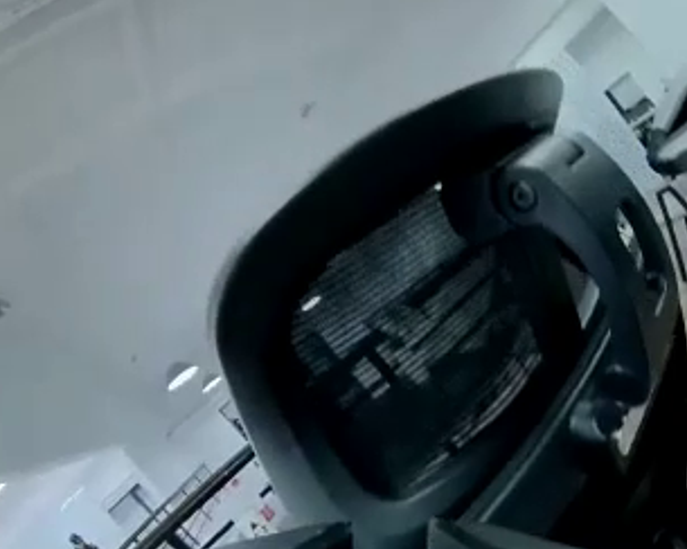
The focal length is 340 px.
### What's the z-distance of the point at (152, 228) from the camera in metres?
approx. 3.70 m

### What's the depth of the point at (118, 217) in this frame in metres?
approx. 3.23 m

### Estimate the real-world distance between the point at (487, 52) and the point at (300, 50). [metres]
approx. 1.85 m

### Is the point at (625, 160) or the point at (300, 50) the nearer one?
the point at (300, 50)

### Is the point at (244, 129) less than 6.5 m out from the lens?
yes

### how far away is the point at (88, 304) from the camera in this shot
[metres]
approx. 3.58 m

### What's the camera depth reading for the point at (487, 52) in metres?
approx. 3.16 m

